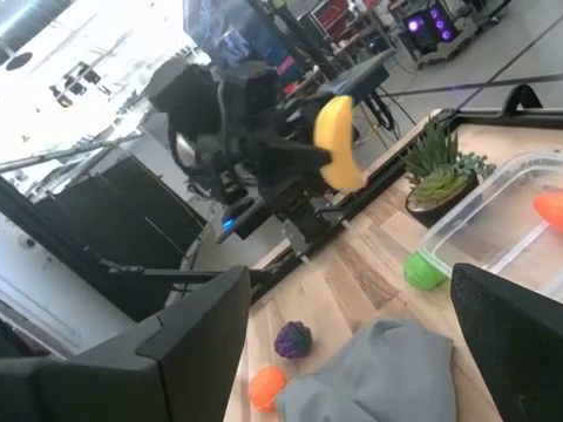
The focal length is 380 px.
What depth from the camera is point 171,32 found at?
4.124 m

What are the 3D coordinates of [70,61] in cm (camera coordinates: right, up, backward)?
(-208.5, 149.1, -398.4)

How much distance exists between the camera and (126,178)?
471.1cm

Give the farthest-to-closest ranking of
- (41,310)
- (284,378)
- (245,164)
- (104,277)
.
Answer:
(41,310), (104,277), (284,378), (245,164)

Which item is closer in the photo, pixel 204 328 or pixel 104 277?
pixel 204 328

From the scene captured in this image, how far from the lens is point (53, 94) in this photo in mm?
3994

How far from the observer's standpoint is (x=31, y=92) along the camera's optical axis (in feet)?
12.861

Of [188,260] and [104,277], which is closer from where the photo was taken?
[104,277]

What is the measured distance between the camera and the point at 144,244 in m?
4.469

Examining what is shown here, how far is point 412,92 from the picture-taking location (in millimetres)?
4329

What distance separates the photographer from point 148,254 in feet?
14.595

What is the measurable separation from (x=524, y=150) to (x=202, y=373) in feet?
1.926

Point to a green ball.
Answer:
[420, 270]

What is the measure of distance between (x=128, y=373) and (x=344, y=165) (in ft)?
1.050

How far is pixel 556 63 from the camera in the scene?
255.8 centimetres

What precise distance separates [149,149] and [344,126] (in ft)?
15.070

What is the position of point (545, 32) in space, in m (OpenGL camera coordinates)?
(2.269, 1.539, -3.061)

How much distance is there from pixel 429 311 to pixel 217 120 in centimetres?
32.4
